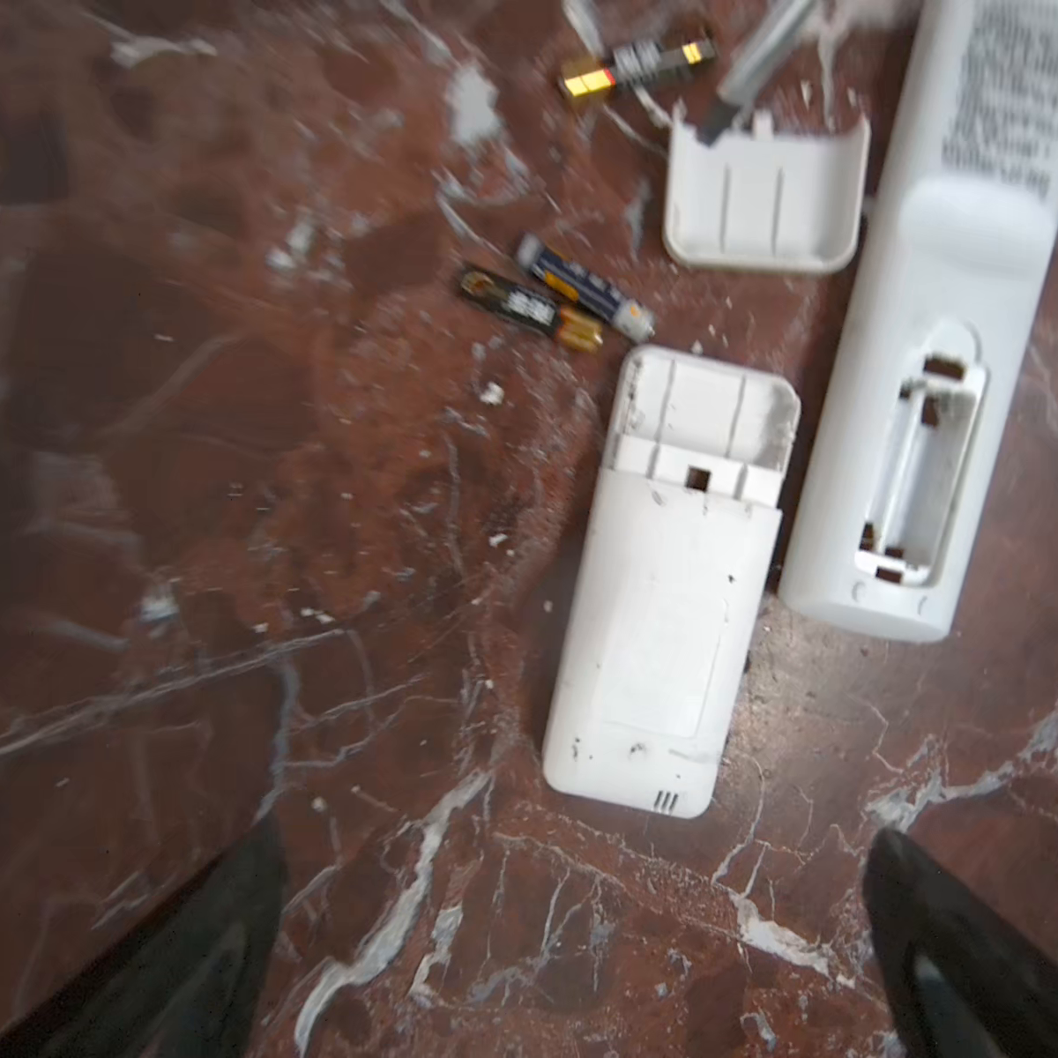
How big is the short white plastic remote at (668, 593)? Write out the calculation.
True span ~ 12.8 cm
Opposite edges: (622, 804), (719, 361)
Apparent span = sqrt((719 - 622)**2 + (804 - 361)**2) = 453 px
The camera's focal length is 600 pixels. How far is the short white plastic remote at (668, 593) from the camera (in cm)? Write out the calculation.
Distance = focal length * true span / apparent span = 600 * 12.8 / 453 = 17.0 cm
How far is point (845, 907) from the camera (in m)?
0.204
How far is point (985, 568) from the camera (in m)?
0.193
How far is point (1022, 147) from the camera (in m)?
0.160
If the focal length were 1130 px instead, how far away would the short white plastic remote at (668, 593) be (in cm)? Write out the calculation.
Distance = focal length * true span / apparent span = 1130 * 12.8 / 453 = 31.9 cm
